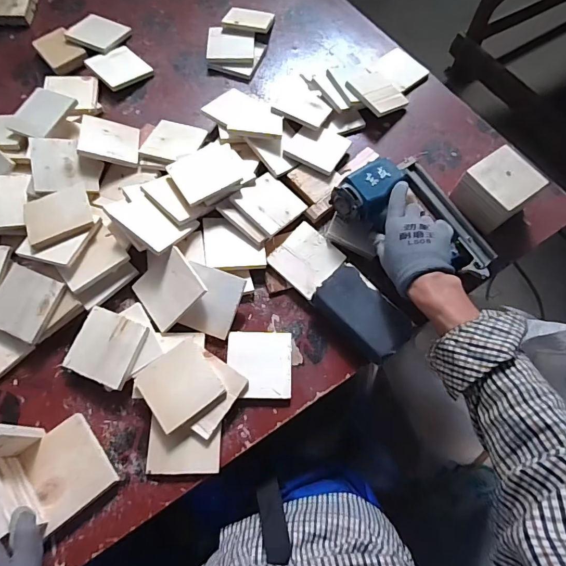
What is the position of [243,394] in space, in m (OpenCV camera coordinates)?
(-0.053, 0.148, 0.543)

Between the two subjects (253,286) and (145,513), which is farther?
(253,286)

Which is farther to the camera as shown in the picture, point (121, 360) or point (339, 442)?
point (339, 442)

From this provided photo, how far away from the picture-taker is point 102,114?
0.723 metres

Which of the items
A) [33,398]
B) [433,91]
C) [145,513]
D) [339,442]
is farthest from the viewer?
[339,442]

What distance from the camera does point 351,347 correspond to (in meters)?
0.577

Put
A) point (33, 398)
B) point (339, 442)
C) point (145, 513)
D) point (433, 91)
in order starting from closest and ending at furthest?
point (145, 513) → point (33, 398) → point (433, 91) → point (339, 442)

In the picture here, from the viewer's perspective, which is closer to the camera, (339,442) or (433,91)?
(433,91)

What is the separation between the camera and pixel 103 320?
564 millimetres

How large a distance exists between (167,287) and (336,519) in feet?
1.226

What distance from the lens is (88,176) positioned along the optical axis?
2.123 feet

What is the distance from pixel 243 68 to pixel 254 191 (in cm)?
28.9

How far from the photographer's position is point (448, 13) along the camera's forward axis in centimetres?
182.2

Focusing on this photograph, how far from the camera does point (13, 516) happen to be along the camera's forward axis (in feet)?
1.398

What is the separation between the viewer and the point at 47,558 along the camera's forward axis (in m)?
0.471

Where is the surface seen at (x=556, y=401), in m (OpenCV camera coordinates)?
(0.254, 0.110, 0.377)

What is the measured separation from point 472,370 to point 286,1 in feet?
2.682

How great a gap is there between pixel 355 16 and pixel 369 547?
931mm

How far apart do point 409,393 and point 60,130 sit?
2.391 feet

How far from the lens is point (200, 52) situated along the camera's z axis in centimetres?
79.2

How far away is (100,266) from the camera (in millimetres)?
585

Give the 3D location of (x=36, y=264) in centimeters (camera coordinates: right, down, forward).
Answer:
(-37.5, -2.9, 62.6)

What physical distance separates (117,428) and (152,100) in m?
0.562
